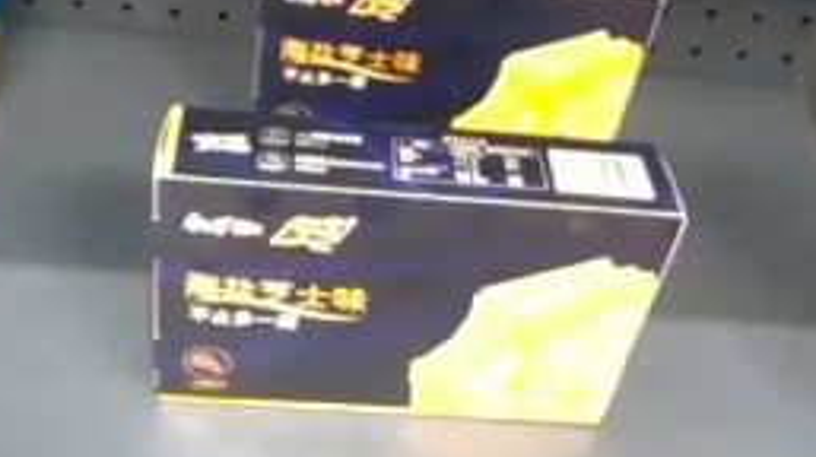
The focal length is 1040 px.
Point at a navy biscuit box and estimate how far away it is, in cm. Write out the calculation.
Position in the image: (471, 33)
Opposite edges: (261, 12), (646, 52)
Span in the image = √((646 − 261)² + (52 − 12)²) = 387 px
True span ≈ 15.8 cm
Distance = focal length × true span ÷ span in the image = 1040 × 15.8 ÷ 387 = 42.5 cm
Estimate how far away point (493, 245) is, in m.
0.333
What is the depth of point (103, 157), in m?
0.460
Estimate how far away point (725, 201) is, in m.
0.475
